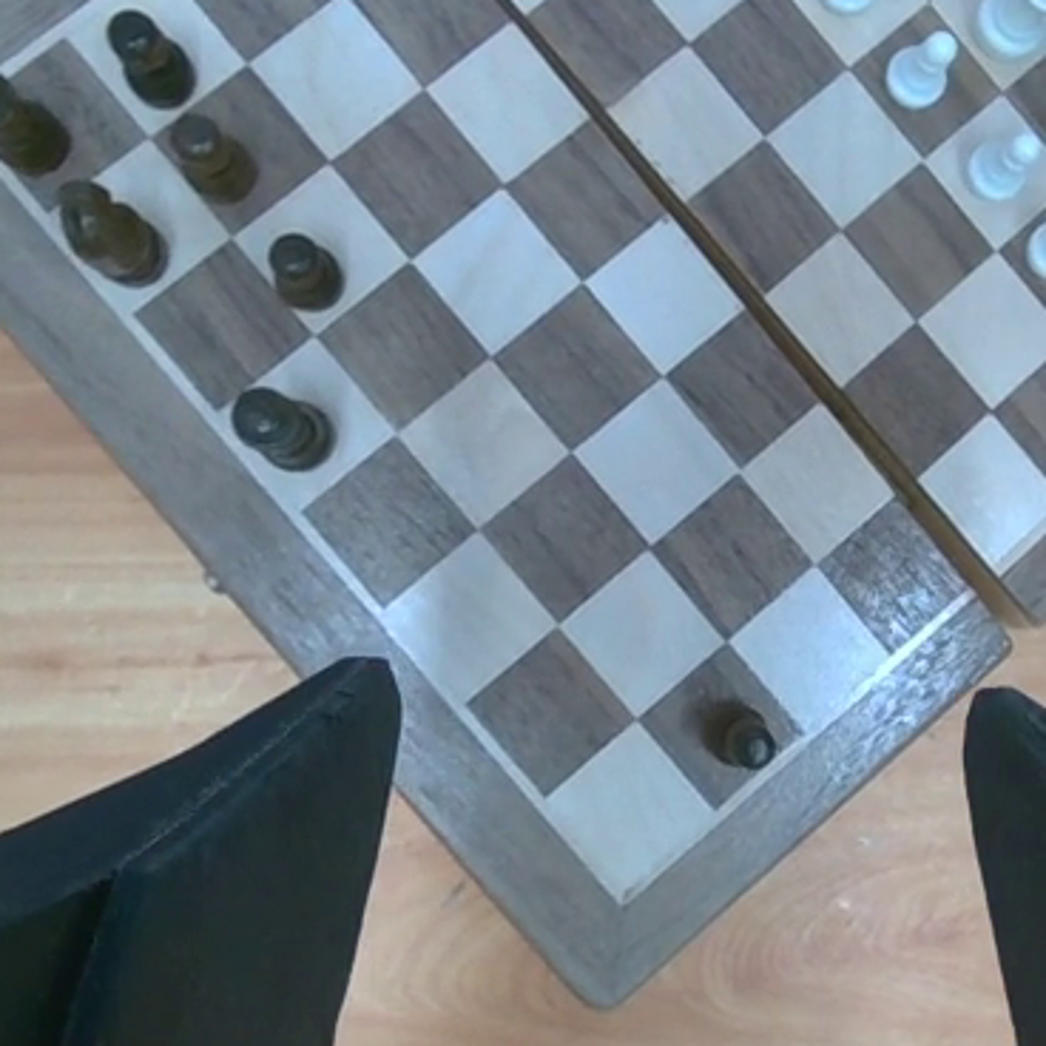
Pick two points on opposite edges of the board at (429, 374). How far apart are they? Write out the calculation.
True span ≈ 14.4 cm
Edges: (204, 565), (652, 187)
Span in the image = √((652 − 204)² + (565 − 187)²) = 586 px
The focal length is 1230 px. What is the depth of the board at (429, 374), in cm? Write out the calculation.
Distance from the camera = focal length × true span / span in the image = 1230 × 14.4 / 586 = 30.2 cm
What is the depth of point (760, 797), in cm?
31.2
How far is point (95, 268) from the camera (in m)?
0.271
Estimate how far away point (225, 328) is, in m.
0.295
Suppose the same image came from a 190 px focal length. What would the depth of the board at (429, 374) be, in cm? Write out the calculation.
Distance from the camera = focal length × true span / span in the image = 190 × 14.4 / 586 = 4.7 cm
